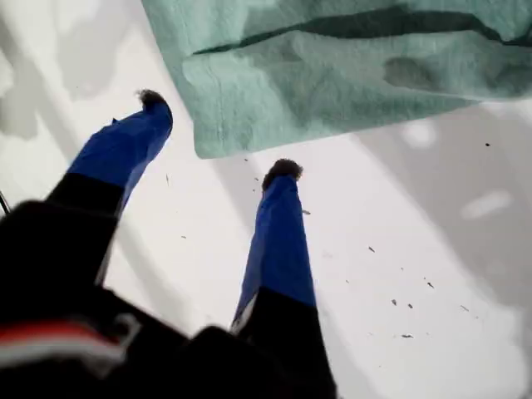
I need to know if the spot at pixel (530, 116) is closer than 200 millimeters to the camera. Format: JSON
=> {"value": true}
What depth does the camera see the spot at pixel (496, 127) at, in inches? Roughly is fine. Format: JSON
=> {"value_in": 7}
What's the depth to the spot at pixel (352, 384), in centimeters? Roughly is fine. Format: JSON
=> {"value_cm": 31}
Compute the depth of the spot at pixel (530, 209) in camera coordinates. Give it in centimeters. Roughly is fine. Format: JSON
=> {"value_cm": 18}
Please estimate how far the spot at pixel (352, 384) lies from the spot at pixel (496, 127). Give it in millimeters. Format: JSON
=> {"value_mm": 225}
